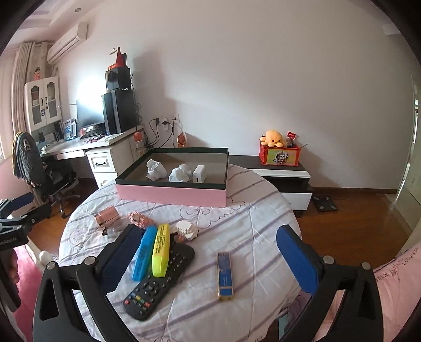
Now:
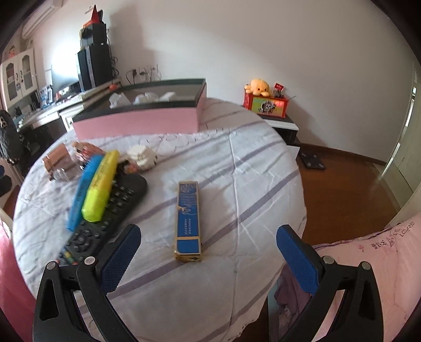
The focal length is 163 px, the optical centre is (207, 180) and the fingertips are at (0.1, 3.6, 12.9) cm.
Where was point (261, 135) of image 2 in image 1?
[274, 207]
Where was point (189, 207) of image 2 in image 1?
[225, 269]
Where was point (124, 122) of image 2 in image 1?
[164, 193]
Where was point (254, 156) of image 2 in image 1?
[268, 228]
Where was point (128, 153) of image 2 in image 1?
[178, 227]
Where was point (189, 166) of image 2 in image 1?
[222, 238]
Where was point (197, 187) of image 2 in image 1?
[230, 256]
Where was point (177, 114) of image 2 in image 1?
[210, 193]
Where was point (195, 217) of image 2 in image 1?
[229, 275]
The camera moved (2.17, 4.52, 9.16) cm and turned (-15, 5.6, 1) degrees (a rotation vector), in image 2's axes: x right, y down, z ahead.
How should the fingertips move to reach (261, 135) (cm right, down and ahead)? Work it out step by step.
Match in image 1: (274, 207)
Lens distortion: too large to triangulate
Depth ≈ 25.8 cm
Right of the camera ≈ 9.2 cm
Down from the camera ≈ -7.6 cm
From the fingertips = (right, down, depth) - fingertips = (9.2, -7.6, 25.8) - (0.1, 3.6, 12.9) = (9.1, -11.2, 12.9) cm
Between the fingers? no
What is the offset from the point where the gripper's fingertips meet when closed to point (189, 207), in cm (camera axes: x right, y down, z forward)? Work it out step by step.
Match in image 1: (225, 269)
Lens distortion: too large to triangulate
Depth ≈ 13.9 cm
Right of the camera = (x - centre x) * depth / focal length = (189 - 207) * 13.9 / 163 = -1.5 cm
Down from the camera = (y - centre y) * depth / focal length = (207 - 180) * 13.9 / 163 = 2.3 cm
From the fingertips = (right, down, depth) - fingertips = (-1.5, 2.3, 13.9) - (0.1, 3.6, 12.9) = (-1.6, -1.3, 1.0) cm
Between the fingers? maybe
